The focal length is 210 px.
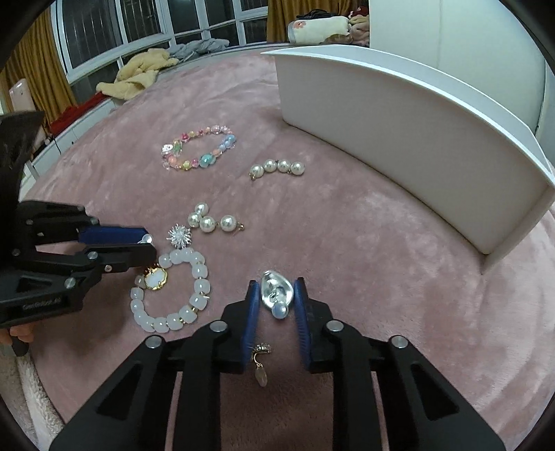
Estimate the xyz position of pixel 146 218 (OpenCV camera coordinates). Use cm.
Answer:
(-11.3, -1.0, 15.8)

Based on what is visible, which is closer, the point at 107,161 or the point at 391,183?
the point at 391,183

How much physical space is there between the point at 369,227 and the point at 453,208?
79mm

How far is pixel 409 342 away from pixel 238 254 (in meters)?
0.11

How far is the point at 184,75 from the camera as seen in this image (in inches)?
25.46

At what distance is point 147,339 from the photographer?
62mm

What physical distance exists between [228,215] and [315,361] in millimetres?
121

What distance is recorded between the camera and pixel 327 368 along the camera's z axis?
6.5 centimetres

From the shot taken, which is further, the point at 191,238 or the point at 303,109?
the point at 303,109

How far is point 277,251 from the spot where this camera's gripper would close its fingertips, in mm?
24

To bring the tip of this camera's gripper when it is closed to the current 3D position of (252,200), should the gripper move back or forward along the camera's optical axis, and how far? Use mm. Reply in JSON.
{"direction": "forward", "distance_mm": 35}

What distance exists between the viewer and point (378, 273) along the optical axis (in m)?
0.12

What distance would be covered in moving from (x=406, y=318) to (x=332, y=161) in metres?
0.15

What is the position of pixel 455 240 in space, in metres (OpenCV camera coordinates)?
(0.143, 0.008, 0.127)

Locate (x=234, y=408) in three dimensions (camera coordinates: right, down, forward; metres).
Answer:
(-0.023, 0.096, 0.084)

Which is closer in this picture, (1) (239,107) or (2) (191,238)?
(2) (191,238)

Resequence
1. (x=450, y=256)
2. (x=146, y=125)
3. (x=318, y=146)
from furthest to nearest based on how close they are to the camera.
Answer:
(x=146, y=125)
(x=318, y=146)
(x=450, y=256)

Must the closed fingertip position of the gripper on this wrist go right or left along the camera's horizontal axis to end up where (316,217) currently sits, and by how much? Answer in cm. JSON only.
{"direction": "right", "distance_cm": 2.7}

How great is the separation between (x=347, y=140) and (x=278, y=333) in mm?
178

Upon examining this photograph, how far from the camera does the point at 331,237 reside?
13.8cm

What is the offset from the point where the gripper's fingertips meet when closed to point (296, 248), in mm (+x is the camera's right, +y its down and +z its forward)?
(11, -25, 7)

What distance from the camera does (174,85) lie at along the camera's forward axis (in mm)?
318

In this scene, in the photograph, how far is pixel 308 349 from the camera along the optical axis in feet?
0.23

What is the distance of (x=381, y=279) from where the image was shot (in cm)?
11.7

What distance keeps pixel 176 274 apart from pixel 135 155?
185 mm

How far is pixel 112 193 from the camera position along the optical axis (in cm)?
17.8

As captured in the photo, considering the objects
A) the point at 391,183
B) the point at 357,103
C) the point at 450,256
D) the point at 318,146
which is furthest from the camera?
the point at 318,146
